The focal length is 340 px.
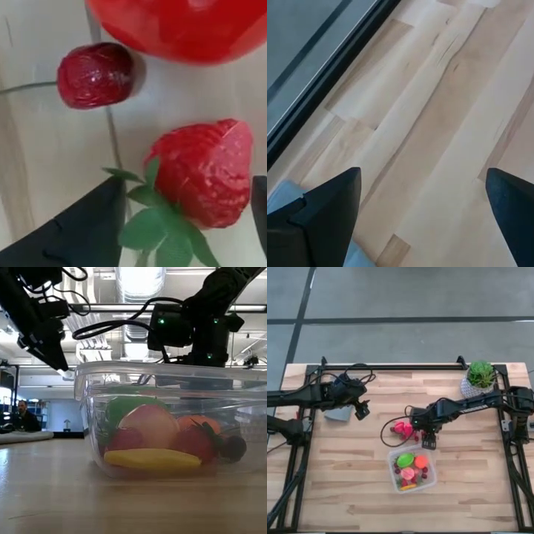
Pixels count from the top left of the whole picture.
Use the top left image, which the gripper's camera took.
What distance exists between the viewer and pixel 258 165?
4.34 inches

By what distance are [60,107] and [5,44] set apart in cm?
2.7

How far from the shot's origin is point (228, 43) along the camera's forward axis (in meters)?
0.070

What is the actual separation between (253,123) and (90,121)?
5.5cm

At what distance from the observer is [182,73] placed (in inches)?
4.28

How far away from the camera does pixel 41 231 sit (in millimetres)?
70

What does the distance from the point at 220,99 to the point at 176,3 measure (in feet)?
0.163

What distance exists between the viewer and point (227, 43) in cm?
7.0

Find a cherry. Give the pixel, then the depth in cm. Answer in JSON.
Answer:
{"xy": [95, 74], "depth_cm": 9.5}

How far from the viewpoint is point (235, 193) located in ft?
0.313

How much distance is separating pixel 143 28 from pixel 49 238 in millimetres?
48

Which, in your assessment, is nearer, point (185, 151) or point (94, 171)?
point (185, 151)

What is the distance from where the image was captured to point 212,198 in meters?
0.094

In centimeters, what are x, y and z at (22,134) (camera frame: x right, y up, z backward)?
(-3.8, 0.0, -12.0)

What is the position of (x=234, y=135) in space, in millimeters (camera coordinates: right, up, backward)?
(31, -1, -99)

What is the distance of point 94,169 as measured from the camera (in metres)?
0.118
